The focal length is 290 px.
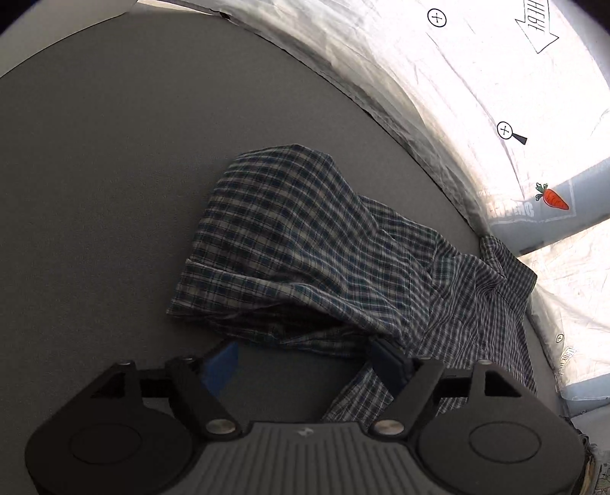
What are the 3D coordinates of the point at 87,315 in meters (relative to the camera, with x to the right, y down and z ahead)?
(-0.131, 0.024, 0.133)

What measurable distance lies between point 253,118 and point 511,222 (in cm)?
44.3

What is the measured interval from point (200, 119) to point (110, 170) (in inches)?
3.82

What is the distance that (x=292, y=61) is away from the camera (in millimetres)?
327

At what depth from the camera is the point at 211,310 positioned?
0.521ft

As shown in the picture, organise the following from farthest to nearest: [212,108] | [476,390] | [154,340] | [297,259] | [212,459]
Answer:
[212,108] → [297,259] → [154,340] → [476,390] → [212,459]

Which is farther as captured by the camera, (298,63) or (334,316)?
(298,63)

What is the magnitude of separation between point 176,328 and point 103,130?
0.570ft

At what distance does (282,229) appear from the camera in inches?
7.21

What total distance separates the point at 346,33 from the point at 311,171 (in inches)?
12.27

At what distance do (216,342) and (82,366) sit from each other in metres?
0.09

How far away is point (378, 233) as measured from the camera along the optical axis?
262mm

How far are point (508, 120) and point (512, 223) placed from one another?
0.615ft

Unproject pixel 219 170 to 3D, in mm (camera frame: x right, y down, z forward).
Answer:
(-69, -86, 211)

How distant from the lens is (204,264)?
6.85 inches

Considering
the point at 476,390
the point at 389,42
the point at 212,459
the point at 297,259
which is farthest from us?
the point at 389,42

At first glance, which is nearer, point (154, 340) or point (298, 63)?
point (154, 340)

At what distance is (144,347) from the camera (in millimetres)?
147

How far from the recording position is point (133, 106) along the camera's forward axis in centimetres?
18.5

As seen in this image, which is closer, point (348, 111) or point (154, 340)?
point (154, 340)

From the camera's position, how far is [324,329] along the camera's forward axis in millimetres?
199

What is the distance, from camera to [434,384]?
0.262ft

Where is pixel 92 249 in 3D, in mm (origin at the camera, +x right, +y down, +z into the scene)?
(-136, -17, 145)
